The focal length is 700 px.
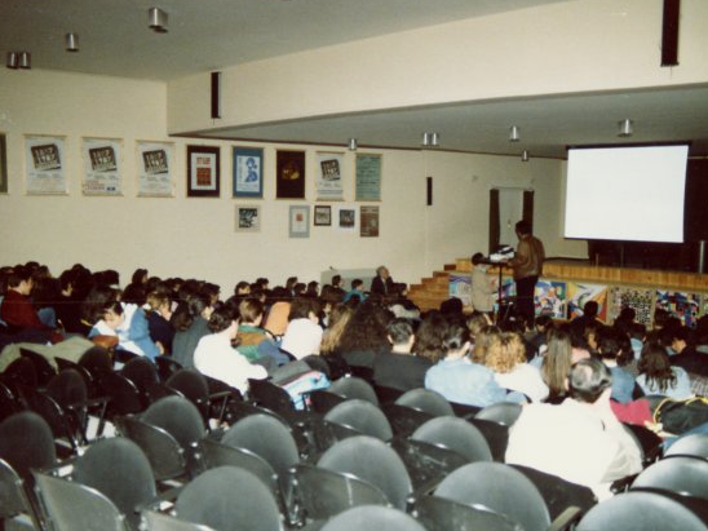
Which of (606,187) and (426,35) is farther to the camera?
(606,187)

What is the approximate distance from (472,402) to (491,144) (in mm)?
9505

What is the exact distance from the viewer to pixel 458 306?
971cm

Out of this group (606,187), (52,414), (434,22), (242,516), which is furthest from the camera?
(606,187)

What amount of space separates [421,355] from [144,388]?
1937 mm

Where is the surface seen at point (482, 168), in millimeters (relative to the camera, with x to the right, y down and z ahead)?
(2881, -2169, 15794)

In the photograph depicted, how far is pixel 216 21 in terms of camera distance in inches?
265

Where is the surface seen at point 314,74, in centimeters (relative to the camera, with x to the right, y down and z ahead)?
(-44, -214, 794)

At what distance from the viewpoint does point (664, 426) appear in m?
4.27

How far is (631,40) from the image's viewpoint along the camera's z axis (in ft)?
17.7

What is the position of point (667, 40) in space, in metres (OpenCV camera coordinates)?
(2.28, -1.64, 5.15)

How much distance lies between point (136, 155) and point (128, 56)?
2384 mm

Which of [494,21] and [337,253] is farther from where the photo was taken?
[337,253]

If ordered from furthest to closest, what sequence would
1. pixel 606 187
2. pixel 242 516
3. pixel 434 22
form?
pixel 606 187
pixel 434 22
pixel 242 516

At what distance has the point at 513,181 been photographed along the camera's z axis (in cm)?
1653

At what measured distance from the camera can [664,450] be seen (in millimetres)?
3869

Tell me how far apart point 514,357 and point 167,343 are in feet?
11.7

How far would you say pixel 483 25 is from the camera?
6.32 m

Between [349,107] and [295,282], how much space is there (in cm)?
424

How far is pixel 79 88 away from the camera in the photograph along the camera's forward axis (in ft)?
33.6

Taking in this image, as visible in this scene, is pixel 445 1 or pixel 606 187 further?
pixel 606 187

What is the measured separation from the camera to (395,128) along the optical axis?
1039 cm

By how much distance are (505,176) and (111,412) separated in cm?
1287
